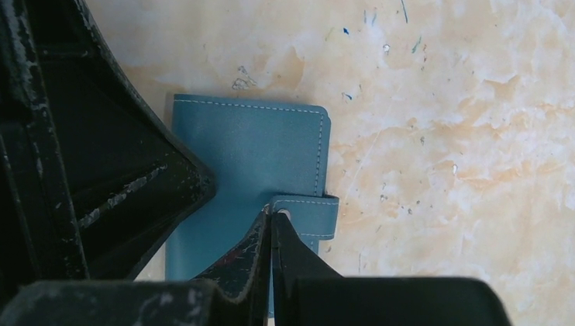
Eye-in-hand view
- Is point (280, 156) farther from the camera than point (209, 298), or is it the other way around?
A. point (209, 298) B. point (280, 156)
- B
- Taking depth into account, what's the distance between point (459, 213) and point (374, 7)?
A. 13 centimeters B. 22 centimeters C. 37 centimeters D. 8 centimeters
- A
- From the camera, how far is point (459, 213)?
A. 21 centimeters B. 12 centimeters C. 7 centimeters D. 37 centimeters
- A
